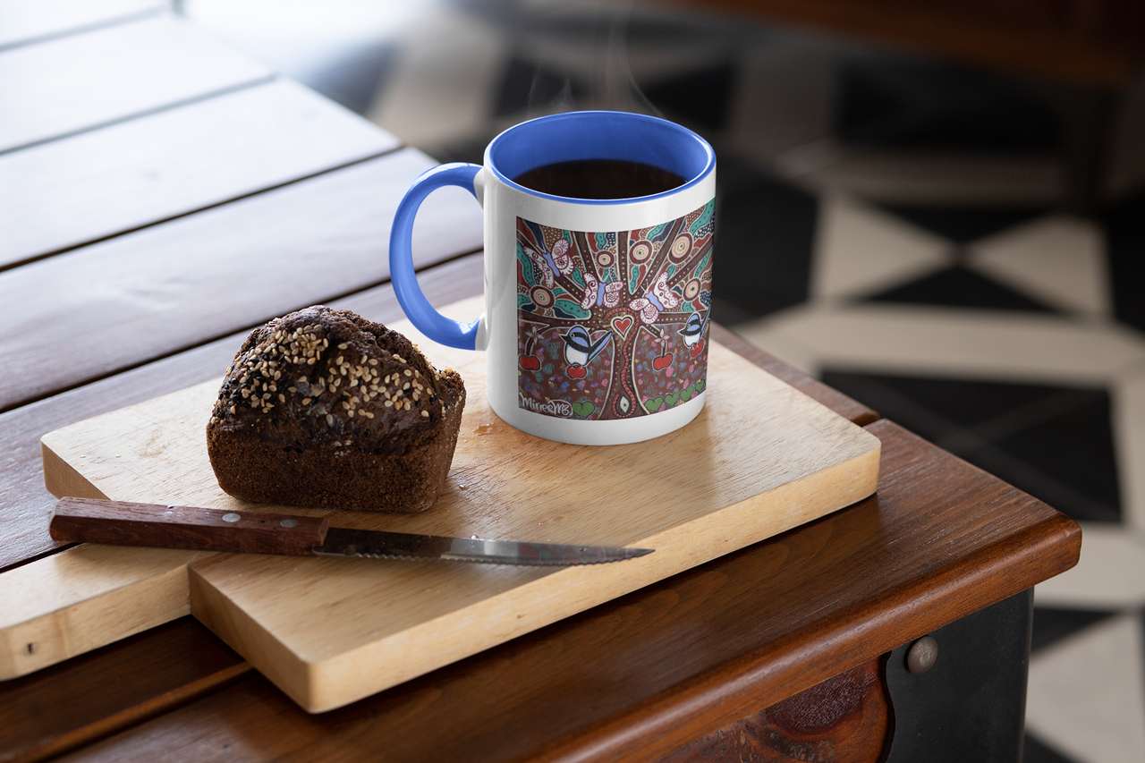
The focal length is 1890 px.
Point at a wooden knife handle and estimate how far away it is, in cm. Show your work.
Location: (184, 526)
Endpoints: (52, 519), (324, 535)
Span in the image = √((324 - 52)² + (535 - 519)²) = 272 px
True span ≈ 9.3 cm
Distance = focal length · true span / span in the image = 1890 · 9.3 / 272 = 64.6 cm
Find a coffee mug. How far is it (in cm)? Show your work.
Location: (584, 274)
Endpoints: (572, 114), (596, 444)
Span in the image = √((596 - 572)² + (444 - 114)²) = 331 px
True span ≈ 12.0 cm
Distance = focal length · true span / span in the image = 1890 · 12.0 / 331 = 68.5 cm
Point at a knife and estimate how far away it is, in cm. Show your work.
Location: (297, 535)
Endpoints: (54, 517), (645, 554)
Span in the image = √((645 - 54)² + (554 - 517)²) = 592 px
True span ≈ 20.0 cm
Distance = focal length · true span / span in the image = 1890 · 20.0 / 592 = 63.9 cm
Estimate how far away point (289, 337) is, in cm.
65.0
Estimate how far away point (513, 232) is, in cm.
67.6
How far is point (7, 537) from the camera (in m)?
0.673
